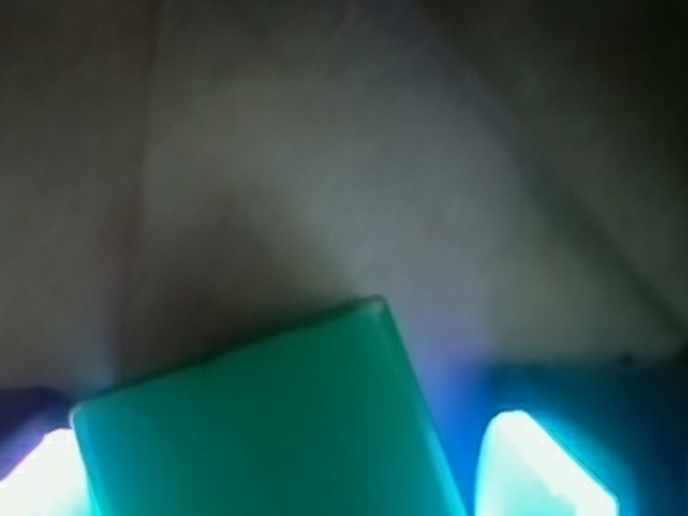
Give me the range from the camera to the spot at (426,159).
A) 3.0 centimeters
B) 4.9 centimeters
C) 7.8 centimeters
D) 1.9 centimeters
C) 7.8 centimeters
At what distance from the camera does the spot at (483,285) appear?
A) 8.1 centimeters
B) 17.3 centimeters
C) 37.1 centimeters
D) 79.5 centimeters
A) 8.1 centimeters
Looking at this photo, what's the depth of the spot at (333,228)?
A) 31.7 centimeters
B) 15.7 centimeters
C) 64.1 centimeters
D) 7.8 centimeters
D) 7.8 centimeters
